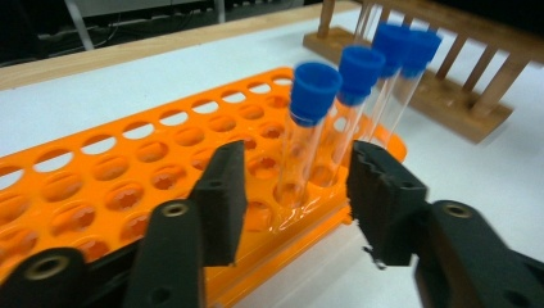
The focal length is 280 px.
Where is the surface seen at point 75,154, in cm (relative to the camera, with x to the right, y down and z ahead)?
(-10.8, 0.0, 15.1)

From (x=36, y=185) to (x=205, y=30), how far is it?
1.243 feet

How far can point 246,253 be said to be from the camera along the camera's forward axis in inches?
4.63

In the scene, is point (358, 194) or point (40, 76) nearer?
point (358, 194)

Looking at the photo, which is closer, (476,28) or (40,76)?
(476,28)

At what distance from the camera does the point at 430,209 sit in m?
0.069

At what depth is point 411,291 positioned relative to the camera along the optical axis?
0.518ft

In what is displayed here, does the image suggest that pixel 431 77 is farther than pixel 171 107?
Yes

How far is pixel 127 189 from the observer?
13.9 centimetres

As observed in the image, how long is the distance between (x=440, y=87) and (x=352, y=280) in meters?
0.236

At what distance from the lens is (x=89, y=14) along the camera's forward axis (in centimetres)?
135.5

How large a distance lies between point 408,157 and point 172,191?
19.4 cm

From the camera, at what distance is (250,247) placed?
0.393 feet

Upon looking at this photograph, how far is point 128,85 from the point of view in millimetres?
287

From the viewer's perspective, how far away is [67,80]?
0.287 meters

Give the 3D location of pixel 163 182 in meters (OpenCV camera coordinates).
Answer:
(-0.057, 0.015, 0.145)

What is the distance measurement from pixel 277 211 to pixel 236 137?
5.8cm
